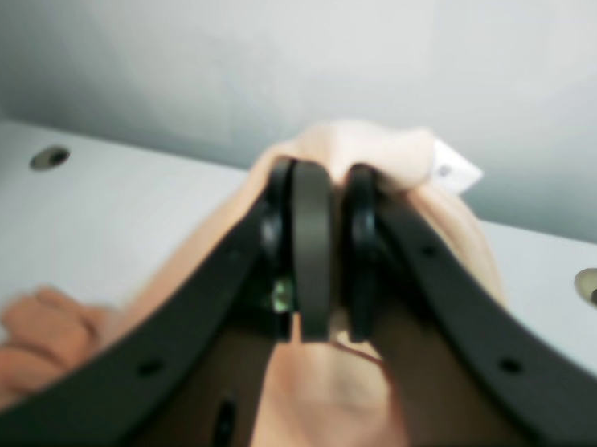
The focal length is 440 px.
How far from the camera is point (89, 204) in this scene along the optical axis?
0.738 metres

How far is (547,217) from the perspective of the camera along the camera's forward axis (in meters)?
0.644

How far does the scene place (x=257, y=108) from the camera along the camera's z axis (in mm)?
740

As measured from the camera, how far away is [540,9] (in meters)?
0.478

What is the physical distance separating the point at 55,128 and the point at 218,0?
0.557 m

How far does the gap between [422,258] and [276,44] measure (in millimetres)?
633

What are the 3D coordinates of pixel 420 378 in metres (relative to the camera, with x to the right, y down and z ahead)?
(0.021, 0.027, 0.076)

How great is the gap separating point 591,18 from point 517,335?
21.94 inches

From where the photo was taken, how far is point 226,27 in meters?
0.666

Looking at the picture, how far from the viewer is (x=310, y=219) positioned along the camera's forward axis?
0.302 ft

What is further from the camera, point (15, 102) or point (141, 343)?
point (15, 102)

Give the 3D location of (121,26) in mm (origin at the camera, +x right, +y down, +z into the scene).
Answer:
(-293, -331, 748)

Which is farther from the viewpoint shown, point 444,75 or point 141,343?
point 444,75

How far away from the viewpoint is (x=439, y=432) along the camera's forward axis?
7.0 cm

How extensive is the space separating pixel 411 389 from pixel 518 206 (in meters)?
0.660

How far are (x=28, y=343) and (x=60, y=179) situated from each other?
0.336m

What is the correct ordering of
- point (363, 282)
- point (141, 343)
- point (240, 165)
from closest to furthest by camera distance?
point (141, 343), point (363, 282), point (240, 165)

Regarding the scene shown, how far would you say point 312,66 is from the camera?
2.127 feet

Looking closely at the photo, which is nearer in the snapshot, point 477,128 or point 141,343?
point 141,343

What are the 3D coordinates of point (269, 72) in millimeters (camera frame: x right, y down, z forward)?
(-44, -236, 685)

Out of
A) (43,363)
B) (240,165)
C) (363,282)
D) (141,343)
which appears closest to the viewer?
(141,343)

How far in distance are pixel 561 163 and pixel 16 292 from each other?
0.761 meters

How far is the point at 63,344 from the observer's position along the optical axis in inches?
21.38
